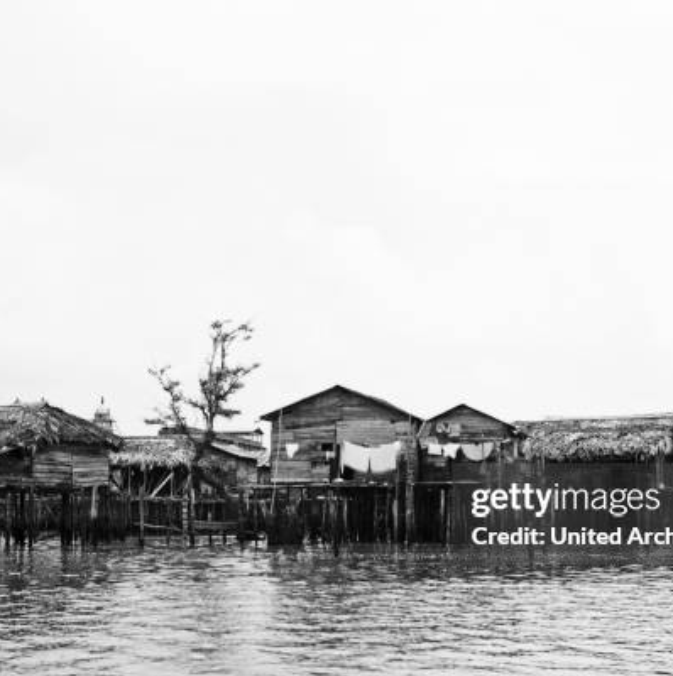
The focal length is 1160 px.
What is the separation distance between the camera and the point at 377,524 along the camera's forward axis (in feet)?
114

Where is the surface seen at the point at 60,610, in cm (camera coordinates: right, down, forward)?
(-456, 451, 1921)

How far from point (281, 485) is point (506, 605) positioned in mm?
17818

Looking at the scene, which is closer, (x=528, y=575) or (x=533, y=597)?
(x=533, y=597)

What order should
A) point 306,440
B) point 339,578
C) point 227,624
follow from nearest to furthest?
point 227,624 < point 339,578 < point 306,440

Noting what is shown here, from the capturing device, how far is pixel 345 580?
24954 millimetres

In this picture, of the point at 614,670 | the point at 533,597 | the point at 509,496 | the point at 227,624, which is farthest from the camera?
the point at 509,496

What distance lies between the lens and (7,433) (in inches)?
1779

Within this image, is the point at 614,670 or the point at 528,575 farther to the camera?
the point at 528,575

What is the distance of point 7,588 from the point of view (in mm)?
23270

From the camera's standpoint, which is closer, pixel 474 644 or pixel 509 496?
pixel 474 644

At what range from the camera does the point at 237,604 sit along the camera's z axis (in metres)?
20.3

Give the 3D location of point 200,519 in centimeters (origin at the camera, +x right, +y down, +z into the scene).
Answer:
(-588, 786, 5014)

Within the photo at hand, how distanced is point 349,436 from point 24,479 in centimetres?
1342

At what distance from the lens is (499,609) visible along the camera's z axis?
19.2 m

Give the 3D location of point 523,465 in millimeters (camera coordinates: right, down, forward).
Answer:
(6260, 4281, 38644)

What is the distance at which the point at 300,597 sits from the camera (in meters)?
21.4

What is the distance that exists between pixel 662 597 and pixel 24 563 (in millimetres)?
17575

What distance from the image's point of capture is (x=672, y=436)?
44069 millimetres

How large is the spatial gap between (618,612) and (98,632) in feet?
27.3

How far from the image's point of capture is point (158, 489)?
5878 cm

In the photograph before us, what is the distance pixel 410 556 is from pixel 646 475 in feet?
32.9

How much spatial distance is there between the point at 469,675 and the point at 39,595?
11.6m
